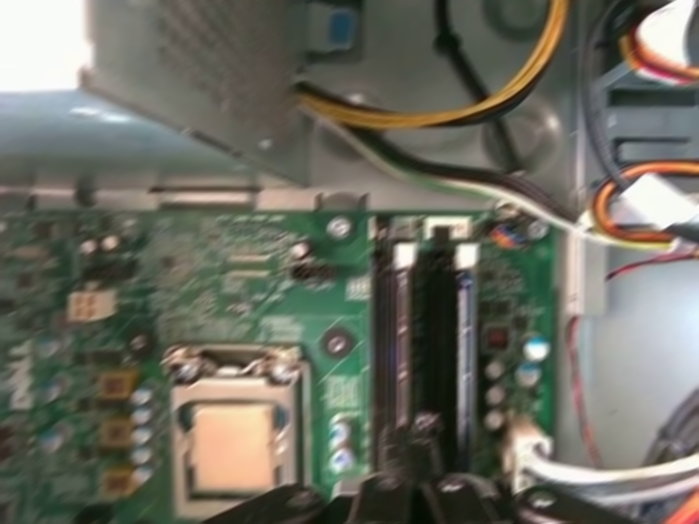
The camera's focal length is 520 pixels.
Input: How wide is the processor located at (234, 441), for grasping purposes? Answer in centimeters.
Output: approximately 3.2 centimeters
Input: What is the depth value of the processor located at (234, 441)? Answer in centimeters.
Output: approximately 19.1 centimeters
